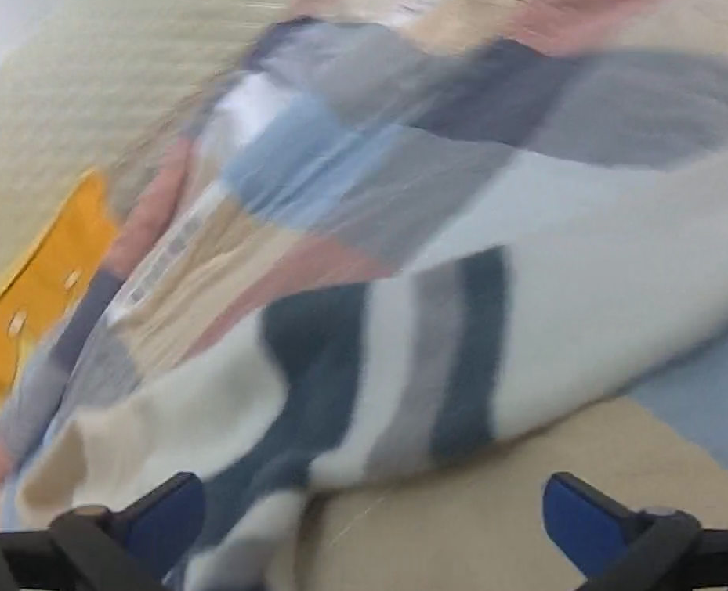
Question: Which lies at a shorter distance from the camera: the surface at <720, 185> or the surface at <338, 17>?
[a] the surface at <338, 17>
[b] the surface at <720, 185>
Answer: [b]

Question: From where this photo was taken, how far away is the surface at <644, 46>?
[a] 50 centimetres
[b] 34 centimetres
[c] 73 centimetres
Answer: [a]

Question: Which sits closer to the camera, the surface at <3, 377> or the surface at <671, 261>, in this frame?
[a] the surface at <3, 377>
[b] the surface at <671, 261>
Answer: [b]

Question: So how far away from us is the surface at <497, 182> in this picture?
[a] 49 centimetres
[b] 84 centimetres
Answer: [a]

